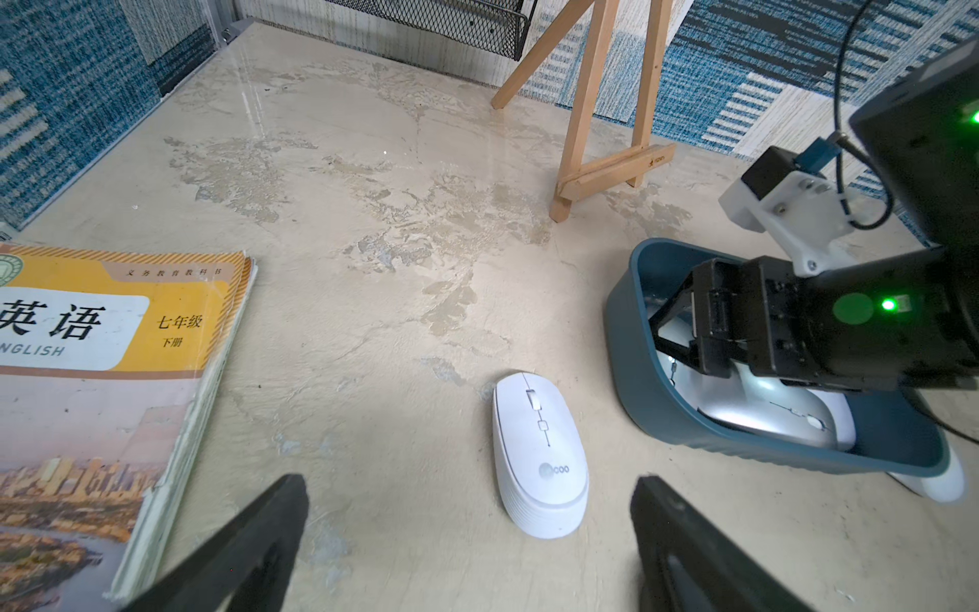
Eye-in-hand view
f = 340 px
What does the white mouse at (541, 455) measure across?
Roughly 5.9 centimetres
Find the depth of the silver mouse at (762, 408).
Roughly 27.0 centimetres
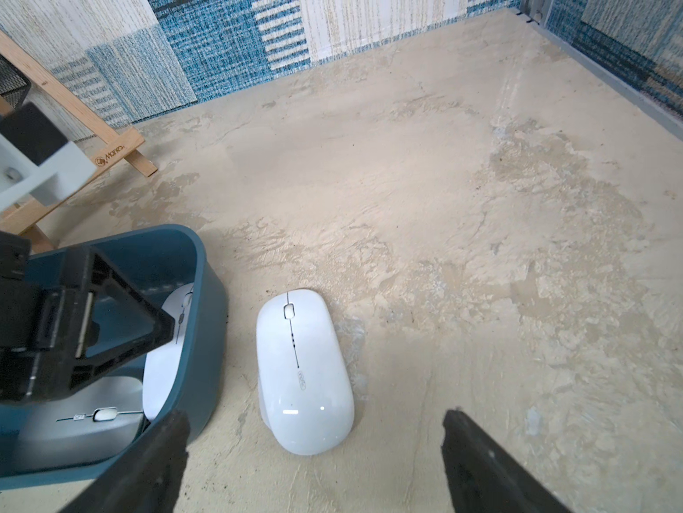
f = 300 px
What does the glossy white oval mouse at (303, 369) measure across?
Roughly 6.0 centimetres
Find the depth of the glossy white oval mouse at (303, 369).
Roughly 19.3 centimetres
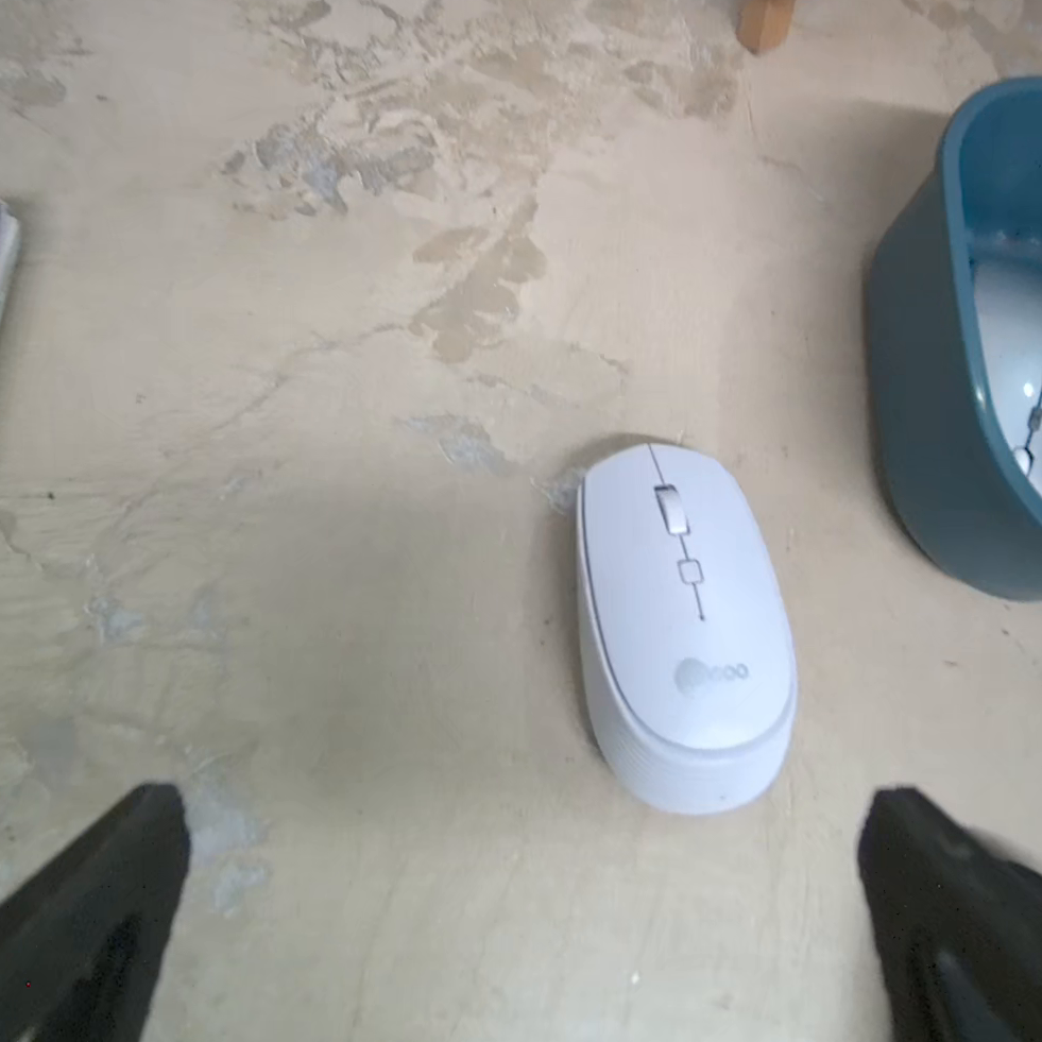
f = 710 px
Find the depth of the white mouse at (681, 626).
Roughly 19.0 centimetres
